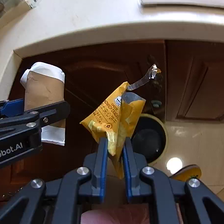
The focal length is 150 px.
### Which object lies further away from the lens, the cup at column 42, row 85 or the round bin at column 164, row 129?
the round bin

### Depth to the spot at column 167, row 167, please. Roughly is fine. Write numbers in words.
seventy-nine centimetres

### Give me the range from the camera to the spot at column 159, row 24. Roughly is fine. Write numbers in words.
eighteen centimetres

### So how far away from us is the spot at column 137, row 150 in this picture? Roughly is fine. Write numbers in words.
eighty-five centimetres

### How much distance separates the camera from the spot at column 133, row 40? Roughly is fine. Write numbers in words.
twenty-two centimetres

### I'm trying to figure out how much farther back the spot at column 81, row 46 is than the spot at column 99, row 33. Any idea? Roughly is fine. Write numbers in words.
five centimetres

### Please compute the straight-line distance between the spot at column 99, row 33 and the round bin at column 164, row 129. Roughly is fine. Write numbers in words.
fifty-two centimetres

